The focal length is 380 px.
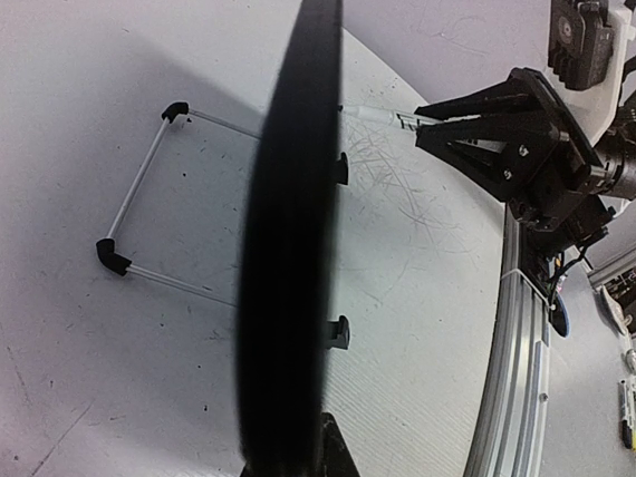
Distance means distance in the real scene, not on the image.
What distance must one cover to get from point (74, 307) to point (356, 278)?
0.216 meters

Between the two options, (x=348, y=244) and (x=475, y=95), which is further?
(x=348, y=244)

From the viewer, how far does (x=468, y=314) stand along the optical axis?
0.379 metres

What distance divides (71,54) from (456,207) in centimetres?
48.1

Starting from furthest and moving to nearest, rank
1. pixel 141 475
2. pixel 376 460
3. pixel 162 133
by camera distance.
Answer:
pixel 162 133 → pixel 376 460 → pixel 141 475

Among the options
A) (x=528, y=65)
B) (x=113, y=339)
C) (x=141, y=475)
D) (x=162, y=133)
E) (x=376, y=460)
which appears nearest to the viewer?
(x=141, y=475)

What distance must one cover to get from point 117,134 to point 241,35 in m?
0.255

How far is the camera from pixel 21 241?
179 millimetres

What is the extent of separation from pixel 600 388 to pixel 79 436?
72.9cm

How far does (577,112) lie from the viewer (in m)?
0.181

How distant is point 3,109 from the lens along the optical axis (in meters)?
0.205

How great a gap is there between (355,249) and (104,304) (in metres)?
0.211

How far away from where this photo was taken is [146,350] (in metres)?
0.195

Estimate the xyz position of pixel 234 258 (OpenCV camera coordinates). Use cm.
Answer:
(-5.8, 1.4, 26.0)

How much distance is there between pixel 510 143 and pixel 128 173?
0.253 meters

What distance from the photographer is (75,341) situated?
17.3 cm

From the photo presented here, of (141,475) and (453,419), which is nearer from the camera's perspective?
(141,475)

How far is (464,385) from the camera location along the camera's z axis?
32.2 centimetres

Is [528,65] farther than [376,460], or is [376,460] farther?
[528,65]

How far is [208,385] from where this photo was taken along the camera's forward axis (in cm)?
20.4

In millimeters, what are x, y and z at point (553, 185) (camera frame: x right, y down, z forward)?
(140, -31, 194)

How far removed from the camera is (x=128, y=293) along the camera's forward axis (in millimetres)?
205

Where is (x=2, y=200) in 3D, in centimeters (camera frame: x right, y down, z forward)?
(-19.8, -2.4, 18.0)
